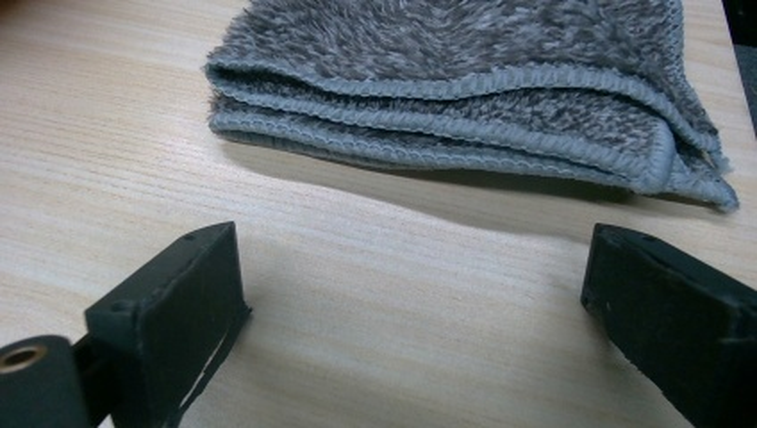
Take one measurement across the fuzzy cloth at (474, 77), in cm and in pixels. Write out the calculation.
Real size ~ 14.0 cm
Opposite edges: (223, 46), (700, 105)
Apparent size = sqrt((700 - 223)**2 + (105 - 46)**2) = 481 px
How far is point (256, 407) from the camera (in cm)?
8.8
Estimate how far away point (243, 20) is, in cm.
11.5
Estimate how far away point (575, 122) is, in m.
0.097
